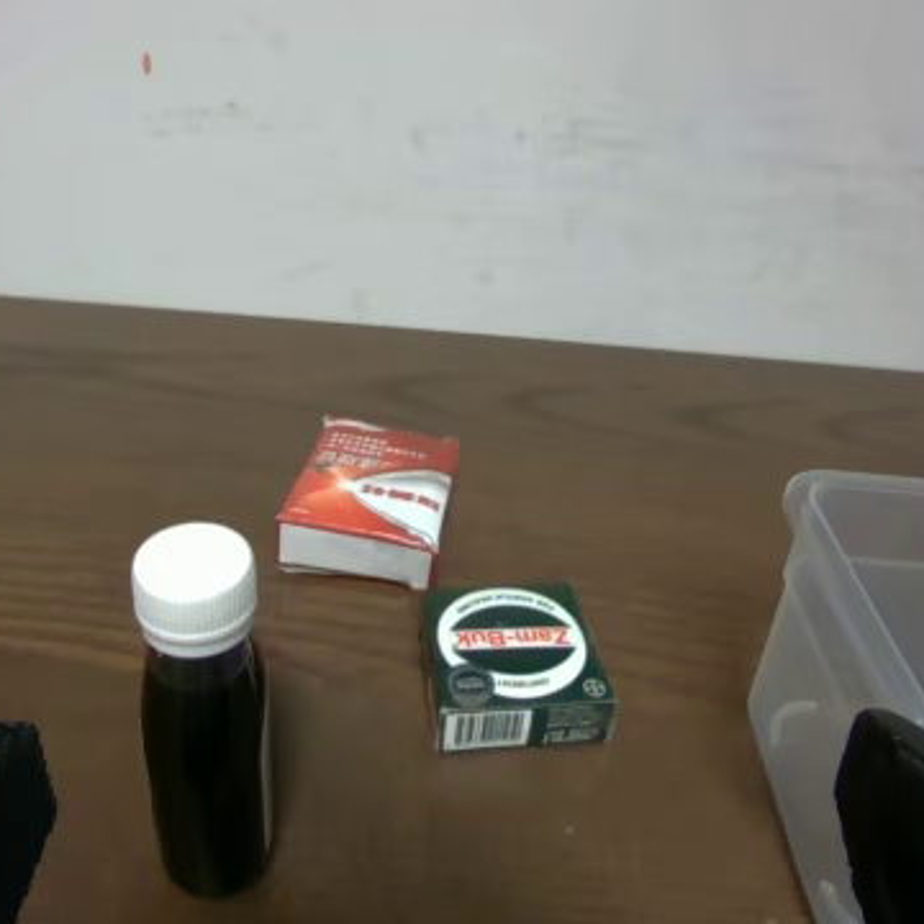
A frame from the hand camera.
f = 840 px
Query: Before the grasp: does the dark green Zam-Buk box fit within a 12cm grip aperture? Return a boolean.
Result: true
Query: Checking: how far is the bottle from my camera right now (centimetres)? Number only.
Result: 20.8
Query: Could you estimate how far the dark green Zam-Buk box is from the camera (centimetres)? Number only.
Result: 29.5
